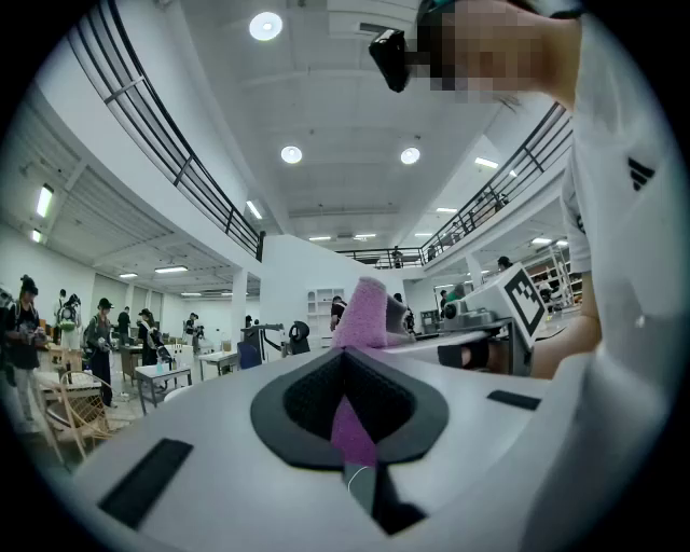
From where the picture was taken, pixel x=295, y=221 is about 6.57m away.
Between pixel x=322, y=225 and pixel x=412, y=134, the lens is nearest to pixel x=412, y=134.
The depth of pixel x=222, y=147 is 2.21m.
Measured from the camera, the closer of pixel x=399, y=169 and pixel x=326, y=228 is pixel x=399, y=169.
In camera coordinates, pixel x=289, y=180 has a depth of 4.45m.
